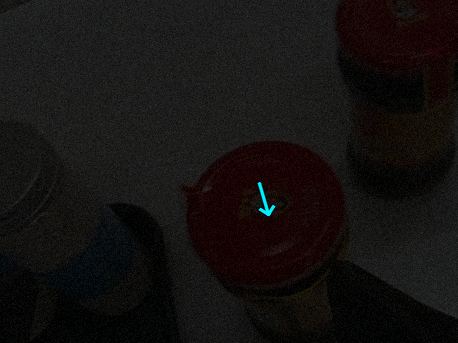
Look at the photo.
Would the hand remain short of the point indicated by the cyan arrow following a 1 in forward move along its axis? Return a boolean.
True

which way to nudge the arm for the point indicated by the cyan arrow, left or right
Right

